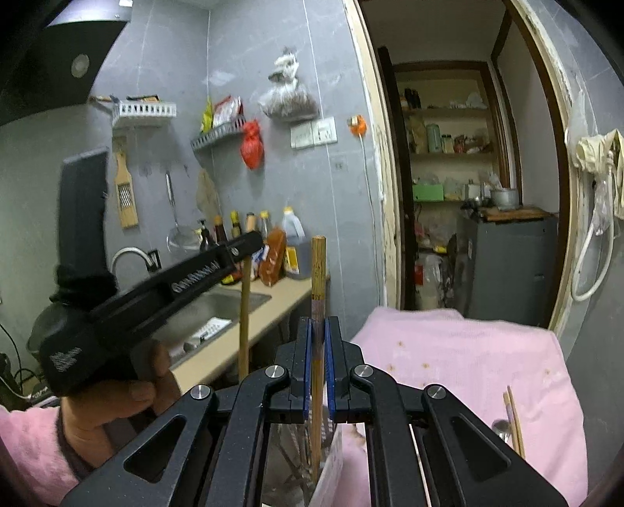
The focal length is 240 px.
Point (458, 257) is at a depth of 52 inches.
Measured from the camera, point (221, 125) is 30 inches away.
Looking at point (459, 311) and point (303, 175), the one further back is point (459, 311).
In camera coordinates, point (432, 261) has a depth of 63 inches.
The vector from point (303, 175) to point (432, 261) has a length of 48 inches.
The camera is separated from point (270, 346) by 38 inches.
